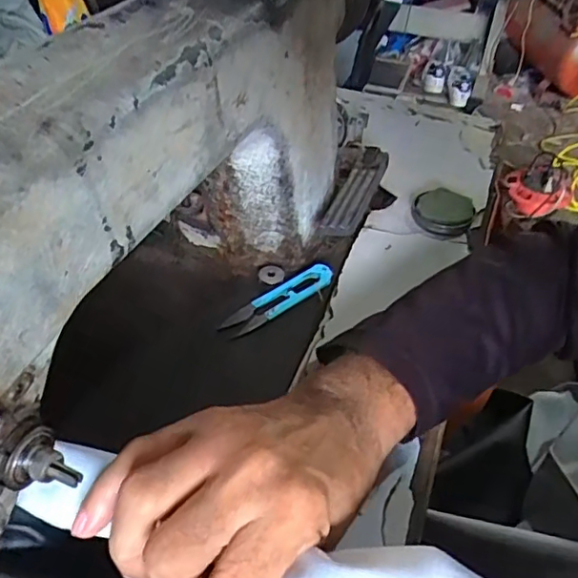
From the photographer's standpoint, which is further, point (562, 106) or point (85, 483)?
point (562, 106)

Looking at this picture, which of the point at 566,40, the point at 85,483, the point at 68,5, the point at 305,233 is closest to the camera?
the point at 85,483

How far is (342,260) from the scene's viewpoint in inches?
18.69

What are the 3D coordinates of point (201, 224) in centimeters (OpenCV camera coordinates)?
(-7.1, -5.2, 45.7)

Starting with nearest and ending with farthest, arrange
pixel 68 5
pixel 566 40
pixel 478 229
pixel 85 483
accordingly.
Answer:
pixel 85 483 < pixel 478 229 < pixel 68 5 < pixel 566 40

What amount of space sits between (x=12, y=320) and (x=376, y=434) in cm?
18.5

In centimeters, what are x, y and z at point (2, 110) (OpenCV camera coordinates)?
(-9.3, -5.8, 18.3)

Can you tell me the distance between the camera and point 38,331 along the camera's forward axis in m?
0.20

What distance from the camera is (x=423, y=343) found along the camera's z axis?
1.092ft

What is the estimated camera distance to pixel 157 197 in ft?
0.81

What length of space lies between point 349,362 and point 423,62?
227.2cm

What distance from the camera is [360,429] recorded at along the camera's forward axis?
0.947 feet

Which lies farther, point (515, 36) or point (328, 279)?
point (515, 36)

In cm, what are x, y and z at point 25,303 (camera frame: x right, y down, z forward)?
(-8.9, 0.5, 19.0)

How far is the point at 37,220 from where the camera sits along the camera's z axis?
183 mm

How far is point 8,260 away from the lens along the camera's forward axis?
0.580ft

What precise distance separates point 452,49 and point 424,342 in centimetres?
226.8

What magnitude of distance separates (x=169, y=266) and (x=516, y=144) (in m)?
1.79

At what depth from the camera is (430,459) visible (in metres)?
0.35

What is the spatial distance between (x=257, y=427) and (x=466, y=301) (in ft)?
0.56

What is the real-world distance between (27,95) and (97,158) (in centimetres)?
3.0

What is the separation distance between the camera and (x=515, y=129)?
2.06 m

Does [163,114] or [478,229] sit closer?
[163,114]
